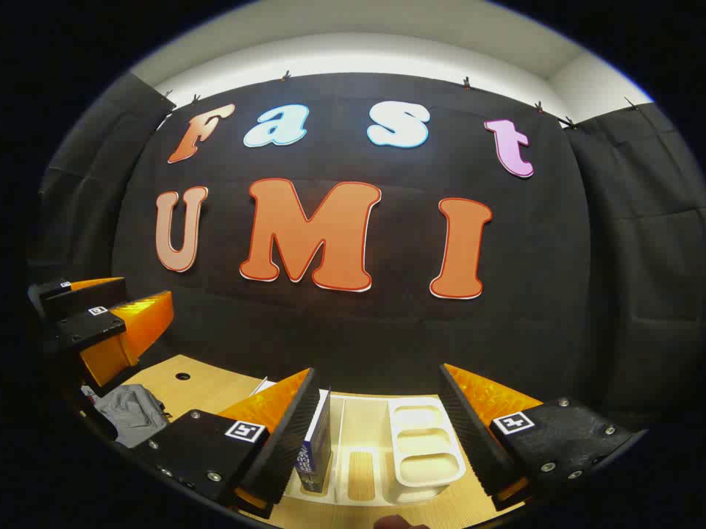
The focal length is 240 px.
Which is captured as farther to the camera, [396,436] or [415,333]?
[415,333]

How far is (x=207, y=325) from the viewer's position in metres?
0.66

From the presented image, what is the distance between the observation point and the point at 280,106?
24.33 inches

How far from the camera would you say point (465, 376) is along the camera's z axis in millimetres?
114

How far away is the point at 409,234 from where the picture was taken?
58.7 centimetres

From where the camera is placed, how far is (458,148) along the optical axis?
0.57m

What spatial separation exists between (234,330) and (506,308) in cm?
83.4

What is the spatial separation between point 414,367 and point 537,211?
674mm

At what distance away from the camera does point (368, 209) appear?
0.58 m

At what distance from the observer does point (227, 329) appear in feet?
2.16

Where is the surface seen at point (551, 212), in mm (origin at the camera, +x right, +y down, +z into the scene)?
(637, -200, 553)

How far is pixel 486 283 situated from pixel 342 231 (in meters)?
0.43

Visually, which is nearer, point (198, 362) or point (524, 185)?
point (524, 185)

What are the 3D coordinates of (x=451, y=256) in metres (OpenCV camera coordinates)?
(0.257, -0.026, 0.584)

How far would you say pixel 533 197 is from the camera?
55.8 cm

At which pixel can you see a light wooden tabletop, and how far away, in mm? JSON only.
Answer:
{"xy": [204, 389], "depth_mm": 521}

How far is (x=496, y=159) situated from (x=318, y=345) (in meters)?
0.83
